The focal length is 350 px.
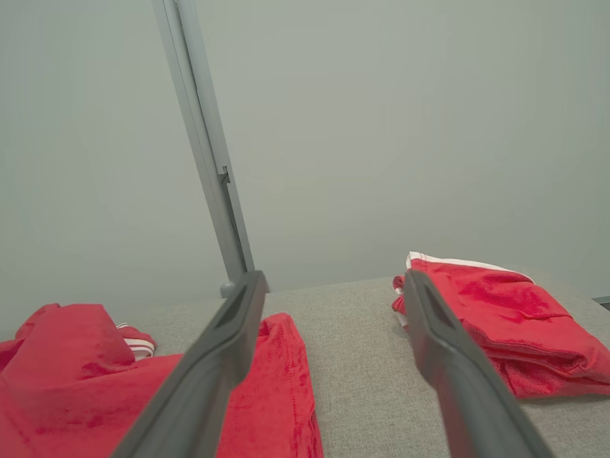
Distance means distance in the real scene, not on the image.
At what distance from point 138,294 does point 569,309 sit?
834mm

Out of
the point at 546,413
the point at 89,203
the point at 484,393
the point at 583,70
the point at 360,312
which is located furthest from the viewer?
the point at 89,203

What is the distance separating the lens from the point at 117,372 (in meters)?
0.308

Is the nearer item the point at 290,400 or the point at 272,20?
the point at 290,400

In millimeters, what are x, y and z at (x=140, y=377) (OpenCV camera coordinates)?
(-130, 118, 275)

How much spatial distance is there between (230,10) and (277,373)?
630 mm

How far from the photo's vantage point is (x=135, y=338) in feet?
1.221

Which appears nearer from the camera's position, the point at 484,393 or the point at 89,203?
the point at 484,393

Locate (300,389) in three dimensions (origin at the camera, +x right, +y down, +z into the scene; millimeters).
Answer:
(-4, 125, 265)

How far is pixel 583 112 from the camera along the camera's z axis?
0.654 meters

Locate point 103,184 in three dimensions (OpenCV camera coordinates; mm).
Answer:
(-417, -92, 747)

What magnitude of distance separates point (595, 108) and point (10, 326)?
140.5cm

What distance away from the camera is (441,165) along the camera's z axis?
2.314 ft

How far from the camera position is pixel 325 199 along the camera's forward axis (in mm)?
743

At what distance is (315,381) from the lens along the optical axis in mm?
292

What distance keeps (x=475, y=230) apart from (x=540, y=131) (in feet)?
0.767

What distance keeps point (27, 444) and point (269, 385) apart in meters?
0.183

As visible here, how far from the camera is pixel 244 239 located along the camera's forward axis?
78.6 centimetres

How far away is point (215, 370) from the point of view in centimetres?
7.3

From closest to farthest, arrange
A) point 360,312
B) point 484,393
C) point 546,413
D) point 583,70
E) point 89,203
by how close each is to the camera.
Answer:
1. point 484,393
2. point 546,413
3. point 360,312
4. point 583,70
5. point 89,203

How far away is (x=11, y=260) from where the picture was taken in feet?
2.655

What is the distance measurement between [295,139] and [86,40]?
0.413 m

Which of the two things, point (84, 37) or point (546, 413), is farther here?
point (84, 37)
